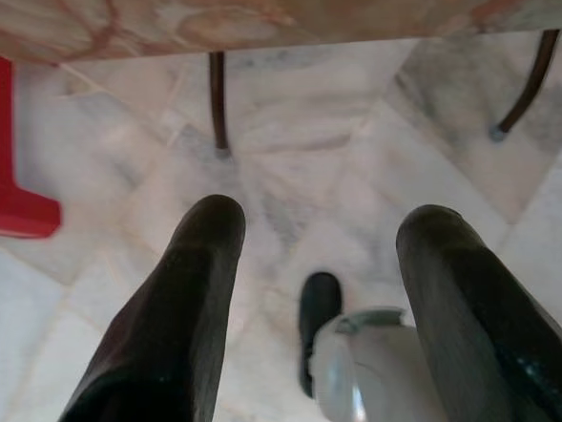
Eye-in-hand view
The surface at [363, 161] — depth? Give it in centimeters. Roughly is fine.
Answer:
About 66cm from the camera.
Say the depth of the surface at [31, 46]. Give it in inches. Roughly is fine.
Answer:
Somewhere near 15in.
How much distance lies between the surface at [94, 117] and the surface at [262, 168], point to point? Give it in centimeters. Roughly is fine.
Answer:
Estimated: 30cm.
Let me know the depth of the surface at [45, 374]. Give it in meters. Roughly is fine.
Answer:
0.64m from the camera.
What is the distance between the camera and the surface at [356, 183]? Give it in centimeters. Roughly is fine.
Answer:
66cm or so.
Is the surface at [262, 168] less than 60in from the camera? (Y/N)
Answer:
Y
